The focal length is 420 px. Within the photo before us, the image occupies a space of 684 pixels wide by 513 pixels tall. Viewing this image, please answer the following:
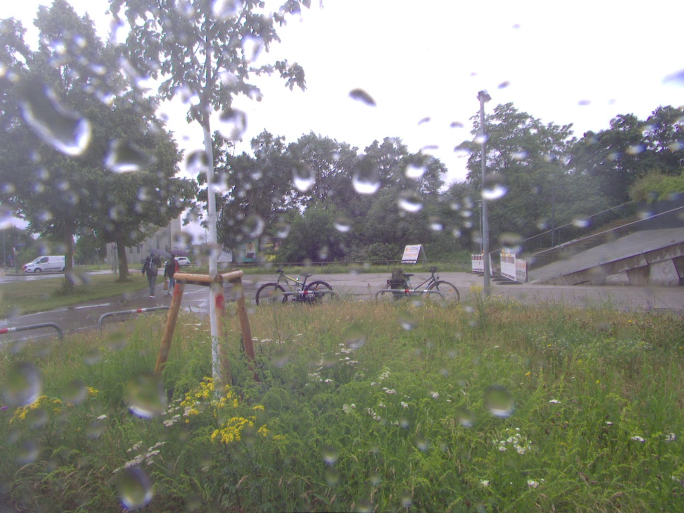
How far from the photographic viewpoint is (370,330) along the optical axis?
6495 millimetres

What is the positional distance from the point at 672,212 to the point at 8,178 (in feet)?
73.0

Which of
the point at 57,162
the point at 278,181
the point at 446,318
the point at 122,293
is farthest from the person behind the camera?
the point at 278,181

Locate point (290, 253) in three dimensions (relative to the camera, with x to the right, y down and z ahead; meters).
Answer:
(-5.05, -0.25, 40.82)

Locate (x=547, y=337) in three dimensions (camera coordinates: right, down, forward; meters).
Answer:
(2.39, 0.91, 4.99)

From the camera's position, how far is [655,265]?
1358 centimetres

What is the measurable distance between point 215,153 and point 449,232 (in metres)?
39.1

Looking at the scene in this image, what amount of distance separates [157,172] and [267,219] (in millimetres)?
25058

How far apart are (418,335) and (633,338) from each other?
2.35m

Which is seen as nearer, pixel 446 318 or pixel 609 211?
pixel 446 318

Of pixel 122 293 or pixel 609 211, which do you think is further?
pixel 609 211

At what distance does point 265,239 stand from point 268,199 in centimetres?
928

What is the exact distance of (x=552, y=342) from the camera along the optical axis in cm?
468

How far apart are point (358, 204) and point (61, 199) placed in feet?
112

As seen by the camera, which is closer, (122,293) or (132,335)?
(132,335)

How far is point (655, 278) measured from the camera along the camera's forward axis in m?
13.6

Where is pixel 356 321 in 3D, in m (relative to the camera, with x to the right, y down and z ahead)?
(0.24, 1.07, 7.15)

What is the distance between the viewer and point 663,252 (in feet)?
44.1

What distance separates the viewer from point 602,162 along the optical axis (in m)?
35.9

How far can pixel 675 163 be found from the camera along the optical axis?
126 feet

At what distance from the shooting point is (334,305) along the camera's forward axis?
8.58m

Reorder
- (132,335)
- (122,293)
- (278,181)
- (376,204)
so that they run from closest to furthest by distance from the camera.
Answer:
1. (132,335)
2. (122,293)
3. (376,204)
4. (278,181)

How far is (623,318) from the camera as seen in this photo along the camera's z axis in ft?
19.6
